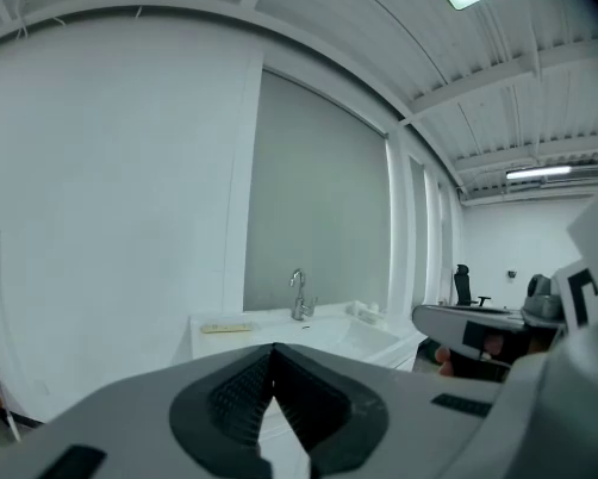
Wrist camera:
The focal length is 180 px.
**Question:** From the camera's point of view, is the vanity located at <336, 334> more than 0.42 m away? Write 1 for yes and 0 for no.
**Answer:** 1

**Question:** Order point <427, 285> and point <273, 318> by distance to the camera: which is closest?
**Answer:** point <273, 318>

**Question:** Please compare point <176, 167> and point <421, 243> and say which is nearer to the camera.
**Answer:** point <176, 167>

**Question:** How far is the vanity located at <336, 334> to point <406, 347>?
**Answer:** around 0.354 m

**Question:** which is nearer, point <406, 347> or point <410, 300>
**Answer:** point <406, 347>

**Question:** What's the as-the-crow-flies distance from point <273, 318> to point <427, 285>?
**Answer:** around 2.418 m

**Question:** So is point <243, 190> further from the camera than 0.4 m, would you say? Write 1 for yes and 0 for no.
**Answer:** 1

